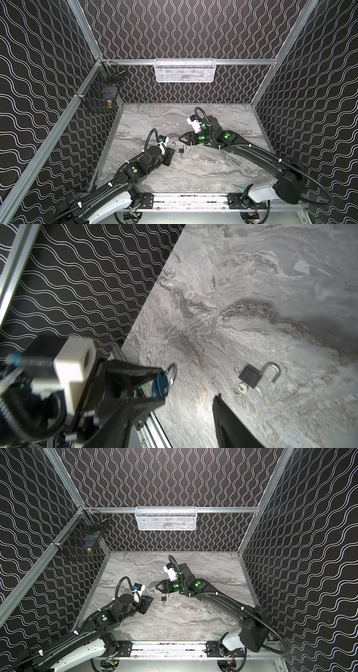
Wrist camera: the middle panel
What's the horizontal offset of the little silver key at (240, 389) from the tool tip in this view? right 143 millimetres
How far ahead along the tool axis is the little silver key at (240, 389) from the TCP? 117 millimetres
